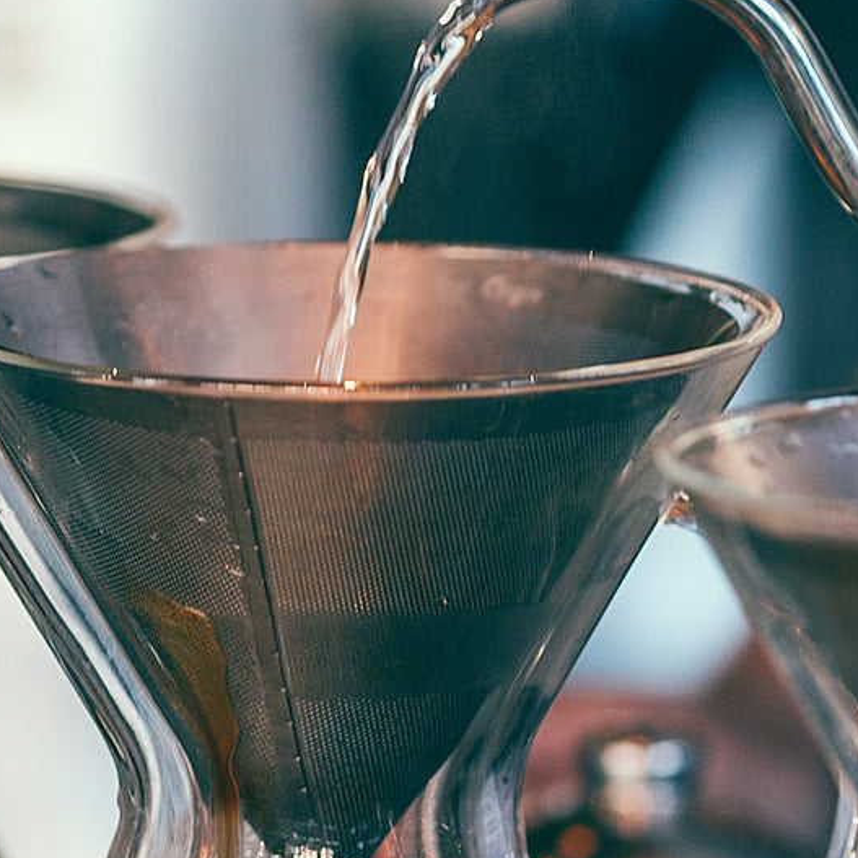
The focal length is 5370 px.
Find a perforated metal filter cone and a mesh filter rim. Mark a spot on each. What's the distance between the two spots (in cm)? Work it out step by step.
Perforated metal filter cone: pixel (341, 494), depth: about 78.3 cm
Mesh filter rim: pixel (502, 386), depth: about 77.7 cm
Gap across the image: about 2.8 cm
Depth gap = 78.3 - 77.7 = 0.6 cm
Total distance = sqrt(gap across the image^2 + depth gap^2) = sqrt(2.8^2 + 0.6^2) = 2.9 cm
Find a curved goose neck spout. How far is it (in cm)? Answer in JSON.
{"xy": [837, 122], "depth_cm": 88.2}
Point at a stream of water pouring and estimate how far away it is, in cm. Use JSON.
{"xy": [401, 152], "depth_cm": 87.5}
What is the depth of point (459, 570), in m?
0.795
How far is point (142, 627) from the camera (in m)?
0.809
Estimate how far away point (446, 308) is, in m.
0.878
